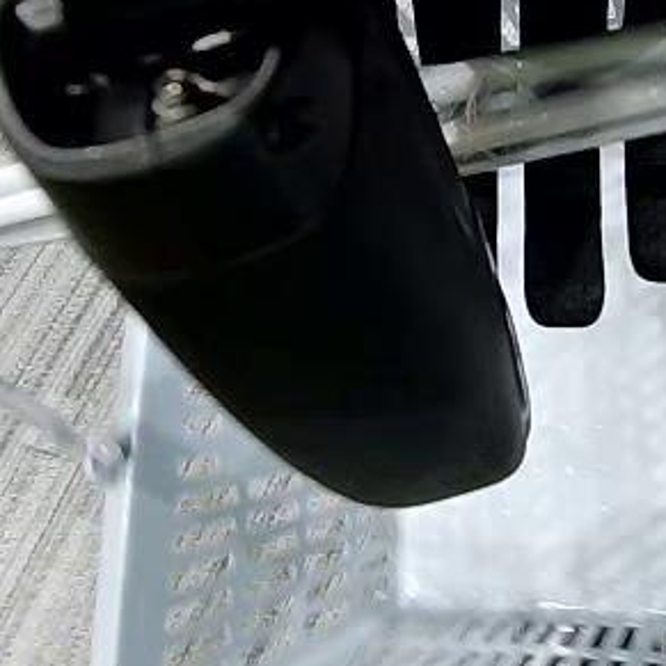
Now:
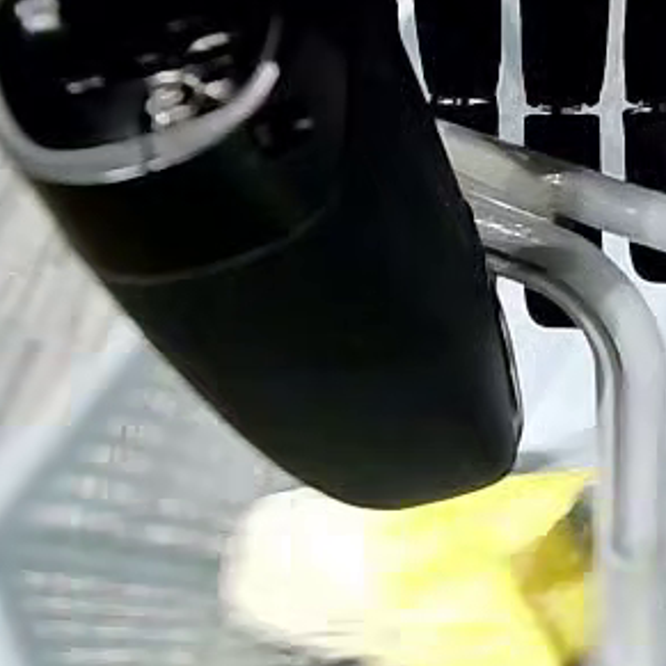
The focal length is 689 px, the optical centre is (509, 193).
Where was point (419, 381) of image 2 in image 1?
on the gripper
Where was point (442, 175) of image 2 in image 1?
on the gripper
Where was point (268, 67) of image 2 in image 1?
moved
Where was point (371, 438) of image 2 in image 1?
on the gripper
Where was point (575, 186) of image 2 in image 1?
moved
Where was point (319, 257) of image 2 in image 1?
on the gripper
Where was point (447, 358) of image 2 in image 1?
on the gripper
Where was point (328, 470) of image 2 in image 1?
on the gripper
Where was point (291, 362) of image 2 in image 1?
on the gripper
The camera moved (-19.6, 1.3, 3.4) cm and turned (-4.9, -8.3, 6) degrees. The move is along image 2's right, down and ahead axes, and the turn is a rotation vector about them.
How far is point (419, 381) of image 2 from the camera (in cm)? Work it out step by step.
In image 1: it moves with the camera, so can't triangulate
Depth by eye: about 7.8 cm
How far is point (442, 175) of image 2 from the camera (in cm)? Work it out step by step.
In image 1: it moves with the camera, so can't triangulate
Depth by eye: about 7.2 cm
